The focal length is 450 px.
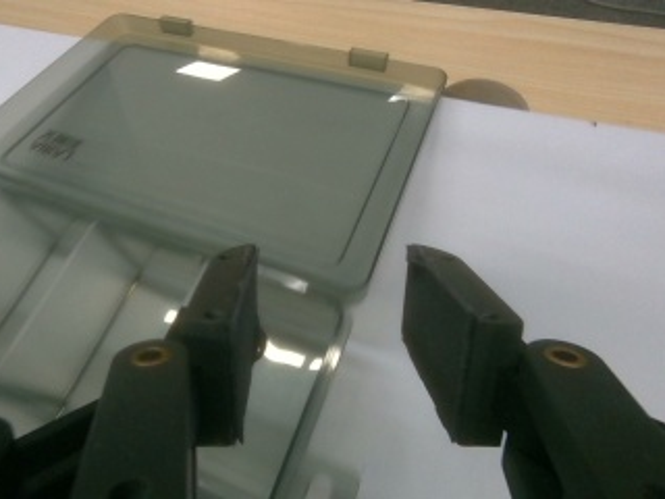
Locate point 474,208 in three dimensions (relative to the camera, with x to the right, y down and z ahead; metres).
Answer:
(0.061, -0.018, 0.202)

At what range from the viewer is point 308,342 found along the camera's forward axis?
0.584ft

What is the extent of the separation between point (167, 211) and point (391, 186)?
0.343 feet

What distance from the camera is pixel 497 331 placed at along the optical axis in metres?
0.07

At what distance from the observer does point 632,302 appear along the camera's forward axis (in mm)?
181

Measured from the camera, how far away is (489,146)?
21.6cm

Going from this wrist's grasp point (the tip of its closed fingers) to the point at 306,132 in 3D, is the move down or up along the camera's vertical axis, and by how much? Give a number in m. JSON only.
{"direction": "up", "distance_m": 0.066}

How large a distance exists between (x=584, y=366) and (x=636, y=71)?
0.840ft

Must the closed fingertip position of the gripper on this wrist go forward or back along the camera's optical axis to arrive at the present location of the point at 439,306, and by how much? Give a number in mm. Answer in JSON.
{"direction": "back", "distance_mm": 31}

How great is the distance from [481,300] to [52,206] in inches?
6.70

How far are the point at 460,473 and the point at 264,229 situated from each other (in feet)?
0.40

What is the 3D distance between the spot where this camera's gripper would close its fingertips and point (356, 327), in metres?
0.07

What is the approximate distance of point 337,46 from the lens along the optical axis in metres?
0.28

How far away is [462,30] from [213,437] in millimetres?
283

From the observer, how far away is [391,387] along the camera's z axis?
0.17m

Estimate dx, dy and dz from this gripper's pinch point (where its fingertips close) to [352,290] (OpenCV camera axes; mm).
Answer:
(9, 8, 74)

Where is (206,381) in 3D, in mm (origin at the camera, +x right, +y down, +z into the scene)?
(-21, 22, 72)

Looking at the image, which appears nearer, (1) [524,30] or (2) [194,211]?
(2) [194,211]

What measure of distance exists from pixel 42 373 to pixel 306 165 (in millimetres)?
139

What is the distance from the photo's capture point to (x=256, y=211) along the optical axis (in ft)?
0.67

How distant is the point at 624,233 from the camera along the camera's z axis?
0.636 feet

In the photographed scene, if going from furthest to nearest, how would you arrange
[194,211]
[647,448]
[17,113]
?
1. [17,113]
2. [194,211]
3. [647,448]

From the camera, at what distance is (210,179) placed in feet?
0.70

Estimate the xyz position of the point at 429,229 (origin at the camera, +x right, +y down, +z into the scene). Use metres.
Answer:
(0.041, -0.008, 0.199)

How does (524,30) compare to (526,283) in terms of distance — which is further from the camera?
(524,30)

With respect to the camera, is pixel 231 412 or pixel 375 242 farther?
pixel 375 242

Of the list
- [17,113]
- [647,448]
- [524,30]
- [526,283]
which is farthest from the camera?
[524,30]
